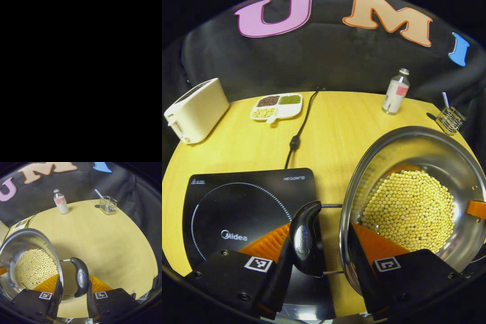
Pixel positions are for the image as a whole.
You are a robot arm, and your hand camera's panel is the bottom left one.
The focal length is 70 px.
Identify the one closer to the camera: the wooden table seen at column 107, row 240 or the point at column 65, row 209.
the wooden table seen at column 107, row 240
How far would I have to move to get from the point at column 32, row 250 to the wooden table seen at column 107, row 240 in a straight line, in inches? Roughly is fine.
~11 in
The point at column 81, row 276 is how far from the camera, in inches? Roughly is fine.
~4 in
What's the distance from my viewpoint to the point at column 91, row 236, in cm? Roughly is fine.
~30 cm
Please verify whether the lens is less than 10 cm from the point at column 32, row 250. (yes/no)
no
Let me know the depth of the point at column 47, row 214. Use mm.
~461 mm
